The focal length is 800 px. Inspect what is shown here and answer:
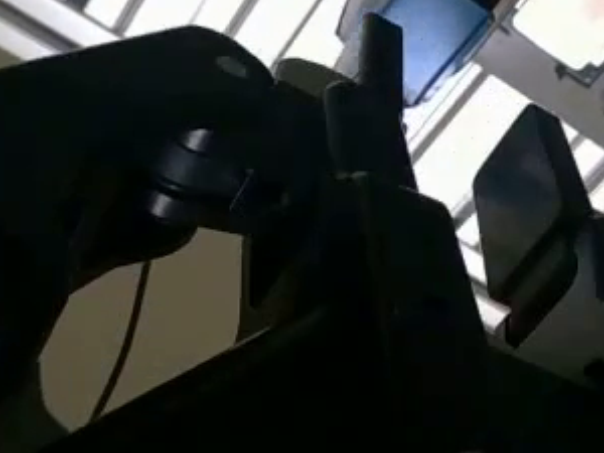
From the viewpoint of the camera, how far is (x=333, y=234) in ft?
0.30

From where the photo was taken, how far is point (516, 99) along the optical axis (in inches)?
13.51

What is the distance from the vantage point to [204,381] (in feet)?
0.25

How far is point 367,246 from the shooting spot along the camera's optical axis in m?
0.09

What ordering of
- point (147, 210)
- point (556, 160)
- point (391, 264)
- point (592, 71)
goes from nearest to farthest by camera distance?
point (391, 264), point (147, 210), point (556, 160), point (592, 71)

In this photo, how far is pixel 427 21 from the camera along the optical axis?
0.17 m

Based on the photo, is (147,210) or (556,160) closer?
(147,210)

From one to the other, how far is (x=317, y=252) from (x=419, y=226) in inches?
0.49

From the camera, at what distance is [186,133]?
0.10 metres

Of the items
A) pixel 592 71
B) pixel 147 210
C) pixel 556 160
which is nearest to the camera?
pixel 147 210

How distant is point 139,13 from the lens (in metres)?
0.34

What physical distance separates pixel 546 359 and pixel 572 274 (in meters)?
0.01

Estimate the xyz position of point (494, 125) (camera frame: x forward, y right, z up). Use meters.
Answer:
(0.352, 0.087, 0.045)

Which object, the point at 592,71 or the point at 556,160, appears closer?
the point at 556,160

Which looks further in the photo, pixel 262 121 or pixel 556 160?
pixel 556 160

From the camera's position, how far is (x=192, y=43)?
4.40 inches

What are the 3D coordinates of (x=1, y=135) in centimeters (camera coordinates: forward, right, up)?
(8.6, -3.0, 1.0)

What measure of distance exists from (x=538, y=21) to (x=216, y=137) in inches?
9.18

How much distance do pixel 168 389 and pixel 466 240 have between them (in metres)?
0.32

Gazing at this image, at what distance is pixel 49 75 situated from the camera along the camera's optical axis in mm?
96

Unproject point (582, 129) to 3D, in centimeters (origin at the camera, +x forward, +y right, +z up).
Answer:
(33.8, 12.4, 4.2)
